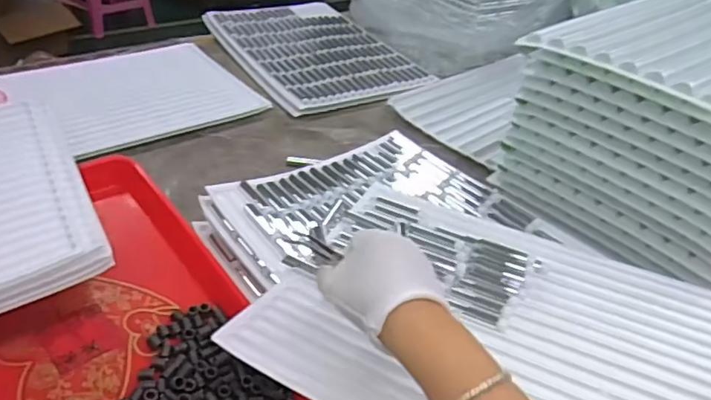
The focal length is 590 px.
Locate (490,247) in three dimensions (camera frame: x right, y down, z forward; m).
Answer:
(0.142, 0.050, 0.620)

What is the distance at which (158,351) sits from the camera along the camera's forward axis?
0.573 meters

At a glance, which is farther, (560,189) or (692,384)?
(560,189)

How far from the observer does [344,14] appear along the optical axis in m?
1.494

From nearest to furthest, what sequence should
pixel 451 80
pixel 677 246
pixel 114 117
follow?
pixel 677 246 < pixel 114 117 < pixel 451 80

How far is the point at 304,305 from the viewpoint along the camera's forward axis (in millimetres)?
548

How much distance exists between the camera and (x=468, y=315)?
0.547 meters

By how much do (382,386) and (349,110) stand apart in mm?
697

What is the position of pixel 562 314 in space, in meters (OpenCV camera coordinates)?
(0.199, 0.110, 0.570)

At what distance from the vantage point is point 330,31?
1.393m

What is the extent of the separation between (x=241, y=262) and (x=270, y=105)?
513 millimetres

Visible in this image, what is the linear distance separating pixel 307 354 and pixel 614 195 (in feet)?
1.418

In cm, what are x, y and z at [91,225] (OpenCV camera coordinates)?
(-25.6, 2.5, 56.2)

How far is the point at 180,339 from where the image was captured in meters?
0.587

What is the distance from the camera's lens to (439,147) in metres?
1.015

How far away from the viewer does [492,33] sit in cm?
127.2

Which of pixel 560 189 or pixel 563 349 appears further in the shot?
pixel 560 189

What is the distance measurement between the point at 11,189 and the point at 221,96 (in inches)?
21.30

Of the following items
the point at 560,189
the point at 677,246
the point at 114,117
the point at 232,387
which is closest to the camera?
the point at 232,387

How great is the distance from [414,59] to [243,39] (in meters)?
0.387

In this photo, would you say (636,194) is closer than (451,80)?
Yes

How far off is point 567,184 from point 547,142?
0.059 meters

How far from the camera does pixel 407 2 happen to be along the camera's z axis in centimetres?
134.5
